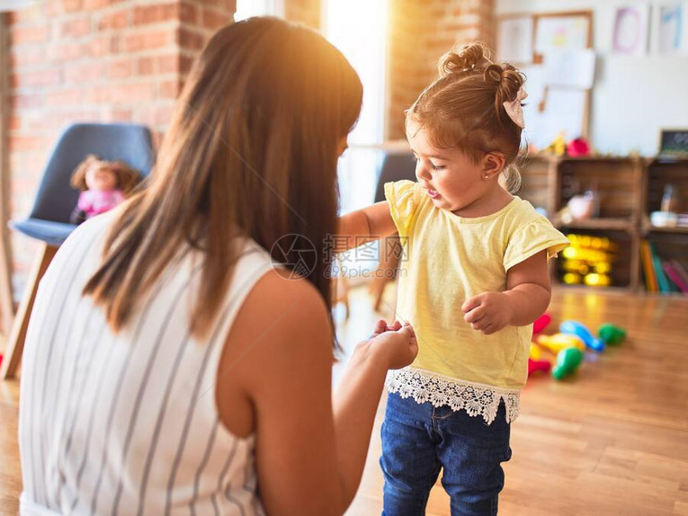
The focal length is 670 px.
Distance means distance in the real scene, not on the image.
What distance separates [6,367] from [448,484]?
5.02ft

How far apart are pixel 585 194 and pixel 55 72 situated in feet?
10.6

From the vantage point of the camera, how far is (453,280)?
98 centimetres

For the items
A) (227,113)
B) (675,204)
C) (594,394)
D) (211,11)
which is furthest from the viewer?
(675,204)

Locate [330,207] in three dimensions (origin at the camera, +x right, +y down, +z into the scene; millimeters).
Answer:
(-13, -48, 625)

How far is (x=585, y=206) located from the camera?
4.18 meters

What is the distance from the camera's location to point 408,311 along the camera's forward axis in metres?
1.02

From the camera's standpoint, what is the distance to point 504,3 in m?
4.66

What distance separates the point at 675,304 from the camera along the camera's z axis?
376cm

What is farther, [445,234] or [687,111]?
[687,111]

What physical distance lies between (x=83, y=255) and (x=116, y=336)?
0.36 feet

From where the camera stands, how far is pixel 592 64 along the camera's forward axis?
14.4 feet

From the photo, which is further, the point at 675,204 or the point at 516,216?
the point at 675,204

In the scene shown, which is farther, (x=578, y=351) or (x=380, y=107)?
(x=380, y=107)

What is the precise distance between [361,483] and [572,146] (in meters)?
3.36

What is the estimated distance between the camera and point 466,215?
1003 millimetres

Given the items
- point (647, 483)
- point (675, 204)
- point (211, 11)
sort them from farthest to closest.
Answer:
point (675, 204)
point (211, 11)
point (647, 483)

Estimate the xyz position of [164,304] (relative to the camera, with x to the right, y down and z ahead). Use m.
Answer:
(-0.15, 0.04, 0.55)

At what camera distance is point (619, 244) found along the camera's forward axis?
445cm

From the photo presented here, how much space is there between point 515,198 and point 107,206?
1.53m

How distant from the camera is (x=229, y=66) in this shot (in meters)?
0.58

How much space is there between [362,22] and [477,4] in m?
0.91

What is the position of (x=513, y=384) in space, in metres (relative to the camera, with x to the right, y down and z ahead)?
(0.25, 0.19, 0.98)
